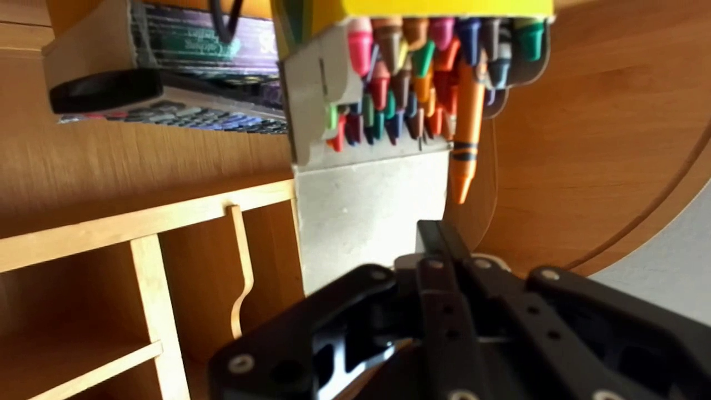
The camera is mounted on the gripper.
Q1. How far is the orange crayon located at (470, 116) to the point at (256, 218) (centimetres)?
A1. 30 cm

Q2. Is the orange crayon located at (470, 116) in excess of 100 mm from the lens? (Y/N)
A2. Y

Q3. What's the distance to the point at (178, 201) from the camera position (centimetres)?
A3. 29 cm

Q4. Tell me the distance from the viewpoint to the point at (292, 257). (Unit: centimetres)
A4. 38 cm

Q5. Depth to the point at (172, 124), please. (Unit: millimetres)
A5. 202 mm

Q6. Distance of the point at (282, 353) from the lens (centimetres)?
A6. 9 cm

